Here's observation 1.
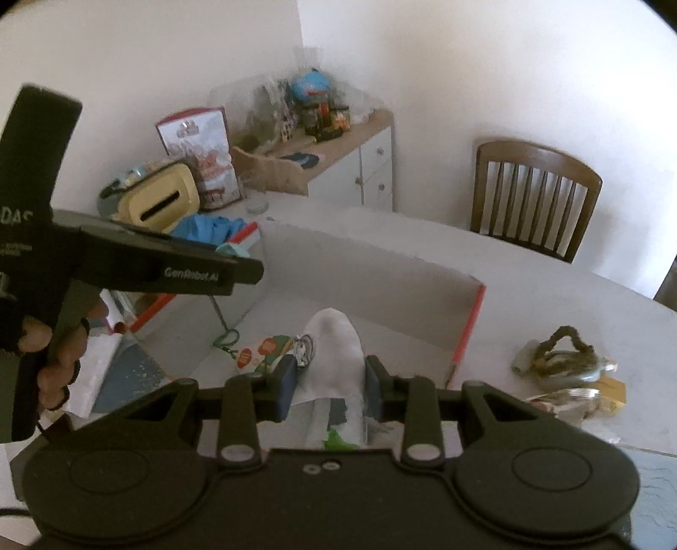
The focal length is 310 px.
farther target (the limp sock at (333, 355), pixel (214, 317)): pixel (214, 317)
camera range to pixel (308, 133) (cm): 91.7
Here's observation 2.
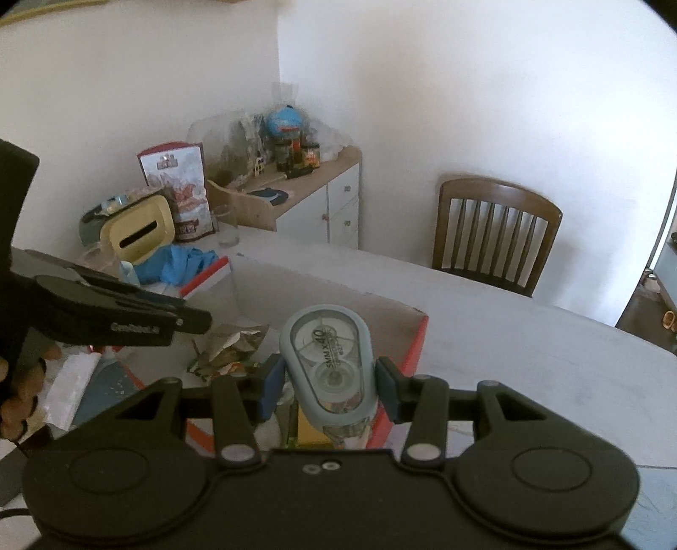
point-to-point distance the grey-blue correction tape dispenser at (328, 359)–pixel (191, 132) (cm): 79.5
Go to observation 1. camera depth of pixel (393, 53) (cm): 85.2
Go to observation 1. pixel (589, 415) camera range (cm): 21.7
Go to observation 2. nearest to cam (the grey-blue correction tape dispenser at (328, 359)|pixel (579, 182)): grey-blue correction tape dispenser at (328, 359)
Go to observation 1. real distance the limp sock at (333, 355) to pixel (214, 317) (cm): 27.0
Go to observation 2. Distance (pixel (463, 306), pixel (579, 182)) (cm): 84.5
